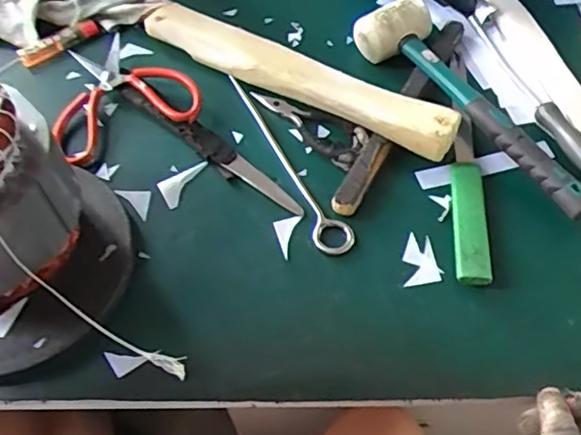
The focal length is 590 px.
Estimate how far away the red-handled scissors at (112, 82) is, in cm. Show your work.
Opposite edges: (54, 138), (194, 81)
Real span across the view ≈ 14.8 cm
Span in the image = √((194 − 54)² + (138 − 81)²) = 151 px
Depth = focal length × real span / span in the image = 590 × 14.8 / 151 = 57.8 cm
